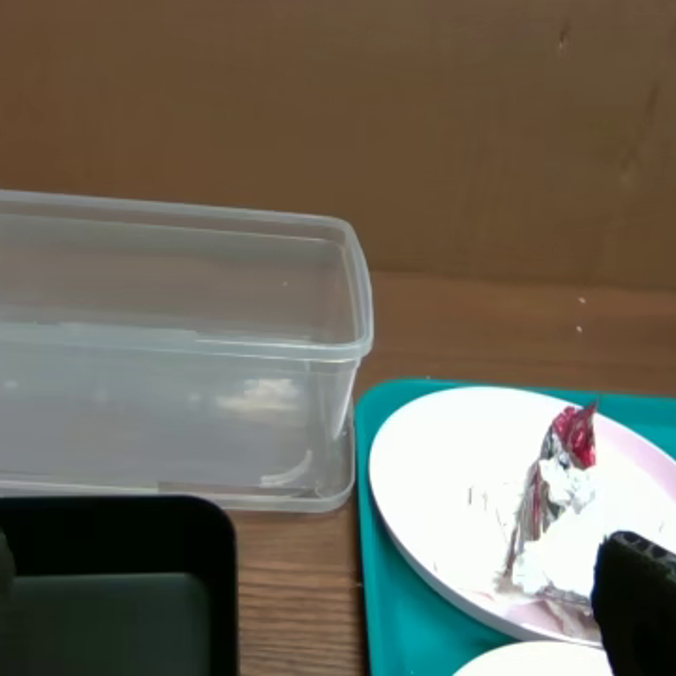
Q1. If the white plate seen at [457, 444] were nudged away from the picture's centre line, which way would it travel, left or right?
a) right
b) left
A1. a)

Q2. Which way should the gripper drift, right or left, to bump into the white plate seen at [457, 444]?
a) right
b) left
A2. a)

